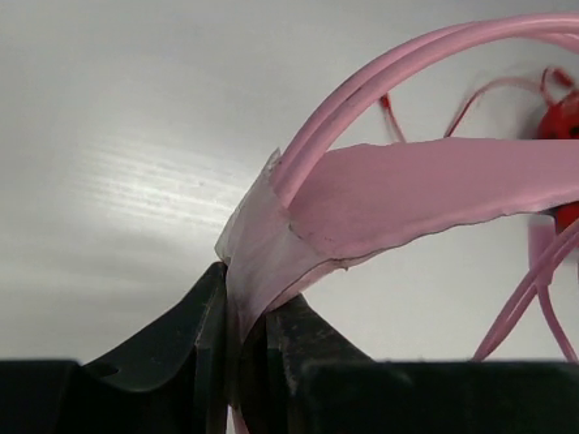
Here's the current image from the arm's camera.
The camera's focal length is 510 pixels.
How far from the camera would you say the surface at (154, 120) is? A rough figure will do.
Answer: 0.33 m.
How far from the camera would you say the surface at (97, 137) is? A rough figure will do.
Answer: 0.31 m.
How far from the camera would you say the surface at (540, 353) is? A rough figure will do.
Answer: 0.48 m.
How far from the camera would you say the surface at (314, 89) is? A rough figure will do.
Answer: 0.39 m.
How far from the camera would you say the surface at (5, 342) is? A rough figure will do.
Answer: 0.27 m.
